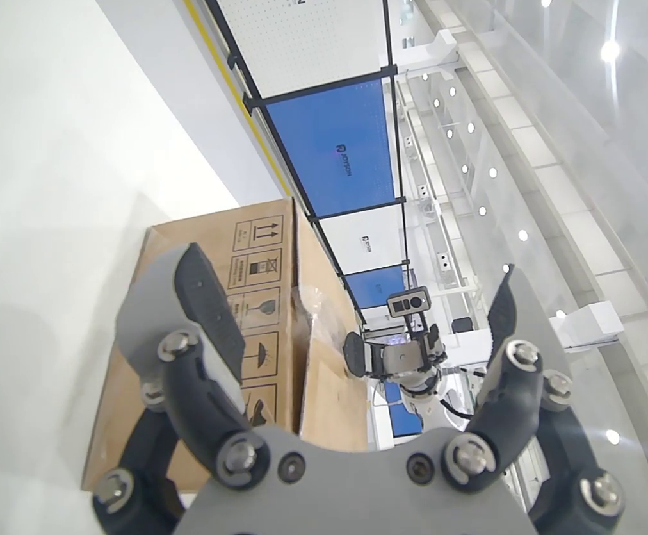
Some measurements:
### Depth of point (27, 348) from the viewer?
~0.2m

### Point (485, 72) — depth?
~5.5m

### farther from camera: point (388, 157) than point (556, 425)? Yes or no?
yes

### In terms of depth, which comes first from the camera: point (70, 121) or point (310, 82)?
point (70, 121)

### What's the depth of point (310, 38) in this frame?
~2.0m

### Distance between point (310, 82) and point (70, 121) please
~2.4m

